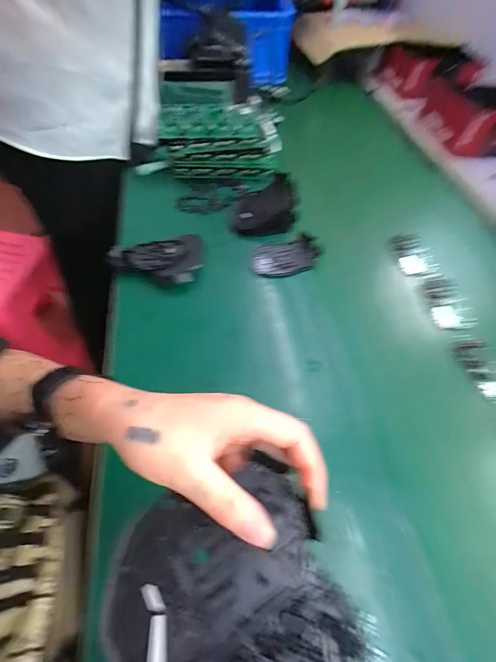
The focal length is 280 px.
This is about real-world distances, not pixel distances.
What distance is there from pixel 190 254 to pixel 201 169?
0.237 meters

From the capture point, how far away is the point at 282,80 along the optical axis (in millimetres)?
777

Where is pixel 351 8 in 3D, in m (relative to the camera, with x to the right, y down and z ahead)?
(0.340, -1.058, 0.935)

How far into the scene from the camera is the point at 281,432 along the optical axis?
0.174 meters

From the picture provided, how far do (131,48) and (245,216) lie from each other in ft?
1.229

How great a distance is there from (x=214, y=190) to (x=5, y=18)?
0.345 meters

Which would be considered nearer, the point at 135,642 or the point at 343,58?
the point at 135,642

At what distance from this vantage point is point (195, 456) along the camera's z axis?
15.9 cm

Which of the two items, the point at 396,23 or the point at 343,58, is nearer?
the point at 343,58

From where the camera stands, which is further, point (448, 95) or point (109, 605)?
point (448, 95)

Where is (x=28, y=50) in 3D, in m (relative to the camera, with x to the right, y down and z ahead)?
(-0.322, -0.410, 0.415)

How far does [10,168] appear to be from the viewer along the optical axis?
1.702ft

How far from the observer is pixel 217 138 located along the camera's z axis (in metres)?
0.531

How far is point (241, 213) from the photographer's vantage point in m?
0.490

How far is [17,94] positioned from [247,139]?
0.367 metres

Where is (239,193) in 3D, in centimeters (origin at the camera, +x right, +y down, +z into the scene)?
(-1.7, -26.7, 55.1)

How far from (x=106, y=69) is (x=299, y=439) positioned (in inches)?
26.14

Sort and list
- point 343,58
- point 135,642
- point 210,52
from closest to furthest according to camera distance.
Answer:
point 135,642, point 210,52, point 343,58

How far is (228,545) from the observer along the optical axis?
6.21 inches

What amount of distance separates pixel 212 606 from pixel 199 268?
0.357m

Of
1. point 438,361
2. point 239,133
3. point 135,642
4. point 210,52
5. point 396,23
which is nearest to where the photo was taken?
point 135,642

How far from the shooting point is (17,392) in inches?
9.61

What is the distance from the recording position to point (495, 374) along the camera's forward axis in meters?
0.369
